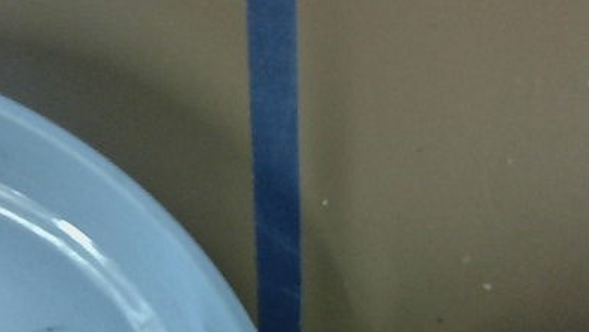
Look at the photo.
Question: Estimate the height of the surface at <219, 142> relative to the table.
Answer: It's 0.0 cm up.

